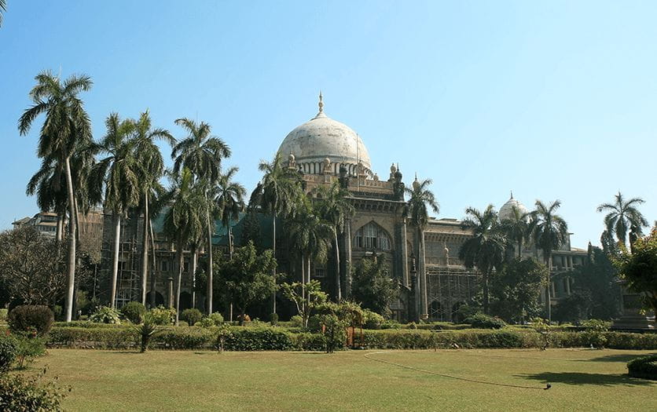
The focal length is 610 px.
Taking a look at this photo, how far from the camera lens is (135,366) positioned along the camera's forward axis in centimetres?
1950

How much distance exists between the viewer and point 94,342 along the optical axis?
26.3 meters

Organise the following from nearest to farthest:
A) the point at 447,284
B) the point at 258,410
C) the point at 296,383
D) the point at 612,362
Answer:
the point at 258,410, the point at 296,383, the point at 612,362, the point at 447,284

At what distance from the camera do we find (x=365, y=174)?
72.1 m

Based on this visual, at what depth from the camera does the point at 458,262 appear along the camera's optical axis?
71562mm

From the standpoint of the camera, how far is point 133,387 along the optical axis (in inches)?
591

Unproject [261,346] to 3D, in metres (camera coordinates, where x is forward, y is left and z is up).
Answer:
(28.00, 3.09, -6.47)

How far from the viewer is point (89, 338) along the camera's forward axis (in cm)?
2627

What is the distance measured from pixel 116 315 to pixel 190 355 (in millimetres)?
11277

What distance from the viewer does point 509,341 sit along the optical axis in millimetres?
34406

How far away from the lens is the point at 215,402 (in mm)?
13141

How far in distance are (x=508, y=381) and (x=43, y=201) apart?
33613 mm

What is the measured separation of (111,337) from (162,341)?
2.15 m

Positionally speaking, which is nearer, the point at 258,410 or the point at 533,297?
the point at 258,410

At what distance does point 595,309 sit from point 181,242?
167 ft

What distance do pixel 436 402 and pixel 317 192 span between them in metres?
46.1

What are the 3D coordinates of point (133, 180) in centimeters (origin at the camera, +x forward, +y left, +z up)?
(3472, 1110, 143)

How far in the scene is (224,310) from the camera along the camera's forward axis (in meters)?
51.4

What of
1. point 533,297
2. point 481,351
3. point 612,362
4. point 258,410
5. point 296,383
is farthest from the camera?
point 533,297

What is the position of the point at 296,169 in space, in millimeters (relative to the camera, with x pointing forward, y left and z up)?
(64500, 3373, 3831)

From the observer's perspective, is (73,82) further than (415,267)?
No

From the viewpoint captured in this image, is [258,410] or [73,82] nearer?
[258,410]

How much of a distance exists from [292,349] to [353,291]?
26.9 m
